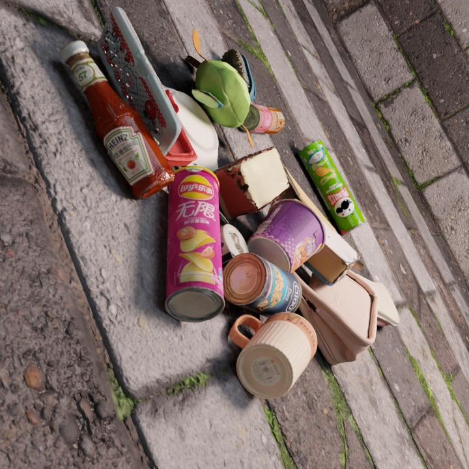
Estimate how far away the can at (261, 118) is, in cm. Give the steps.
Opposite edges: (243, 123), (285, 123)
Physical size across the line of sight ≈ 8.8 cm
Size in the image = 285 - 243 = 42 px
Focal length ≈ 600 px
Distance = focal length * physical size / size in the image = 600 * 8.8 / 42 = 125.7 cm
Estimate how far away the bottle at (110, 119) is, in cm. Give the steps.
Opposite edges: (67, 44), (158, 191)
Physical size across the line of sight ≈ 21.7 cm
Size in the image = sqrt((158 - 67)^2 + (191 - 44)^2) = 173 px
Distance = focal length * physical size / size in the image = 600 * 21.7 / 173 = 75.3 cm
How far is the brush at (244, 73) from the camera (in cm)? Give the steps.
Opposite edges: (225, 52), (256, 94)
Physical size across the line of sight ≈ 11.2 cm
Size in the image = sqrt((256 - 225)^2 + (94 - 52)^2) = 52 px
Distance = focal length * physical size / size in the image = 600 * 11.2 / 52 = 129.2 cm
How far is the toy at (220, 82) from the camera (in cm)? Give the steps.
Opposite edges: (193, 30), (252, 148)
Physical size across the line of sight ≈ 23.3 cm
Size in the image = sqrt((252 - 193)^2 + (148 - 30)^2) = 132 px
Distance = focal length * physical size / size in the image = 600 * 23.3 / 132 = 105.9 cm
